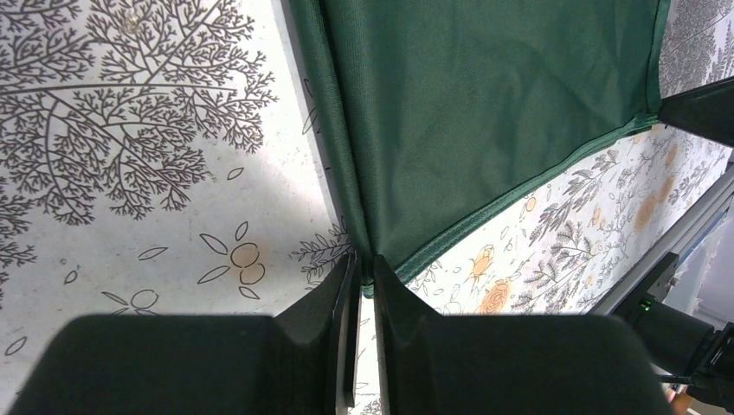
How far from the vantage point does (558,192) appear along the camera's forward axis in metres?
0.237

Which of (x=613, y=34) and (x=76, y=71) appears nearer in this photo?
(x=76, y=71)

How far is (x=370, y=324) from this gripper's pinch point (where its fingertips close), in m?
0.043

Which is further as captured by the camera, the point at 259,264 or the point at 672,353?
the point at 672,353

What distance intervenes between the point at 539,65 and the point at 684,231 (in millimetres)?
411

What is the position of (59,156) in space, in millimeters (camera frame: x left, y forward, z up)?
(74, 88, 13)

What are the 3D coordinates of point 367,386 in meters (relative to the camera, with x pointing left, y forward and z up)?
(0.001, 0.186, -0.088)

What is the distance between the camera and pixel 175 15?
0.092m

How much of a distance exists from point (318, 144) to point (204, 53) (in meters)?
0.043

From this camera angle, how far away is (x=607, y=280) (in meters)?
0.347

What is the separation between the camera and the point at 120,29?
0.087 meters

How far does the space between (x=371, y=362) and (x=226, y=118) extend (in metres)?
0.134

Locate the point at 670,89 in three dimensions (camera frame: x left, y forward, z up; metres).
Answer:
(-0.236, 0.288, 0.096)

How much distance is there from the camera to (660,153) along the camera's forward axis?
32.1 centimetres

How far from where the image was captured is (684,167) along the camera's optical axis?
0.371m

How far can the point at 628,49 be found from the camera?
0.736ft

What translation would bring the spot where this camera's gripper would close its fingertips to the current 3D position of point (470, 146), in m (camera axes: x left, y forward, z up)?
(-0.049, 0.022, 0.049)

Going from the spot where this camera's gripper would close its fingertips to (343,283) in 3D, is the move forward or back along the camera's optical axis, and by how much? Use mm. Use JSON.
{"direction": "back", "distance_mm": 39}

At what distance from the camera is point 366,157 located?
0.136 m

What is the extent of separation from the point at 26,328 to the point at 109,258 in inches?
0.99

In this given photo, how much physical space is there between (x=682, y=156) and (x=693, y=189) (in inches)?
3.82

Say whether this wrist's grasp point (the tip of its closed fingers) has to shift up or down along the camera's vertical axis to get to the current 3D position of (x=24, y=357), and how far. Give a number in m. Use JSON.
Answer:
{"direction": "down", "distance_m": 0.020}

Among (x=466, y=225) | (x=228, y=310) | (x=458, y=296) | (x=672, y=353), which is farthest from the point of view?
(x=672, y=353)

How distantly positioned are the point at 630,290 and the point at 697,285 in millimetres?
324

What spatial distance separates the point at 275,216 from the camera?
12.7 cm

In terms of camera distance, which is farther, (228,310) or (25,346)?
(228,310)

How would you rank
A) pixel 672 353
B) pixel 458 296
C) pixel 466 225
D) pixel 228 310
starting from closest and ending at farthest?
pixel 228 310
pixel 466 225
pixel 458 296
pixel 672 353
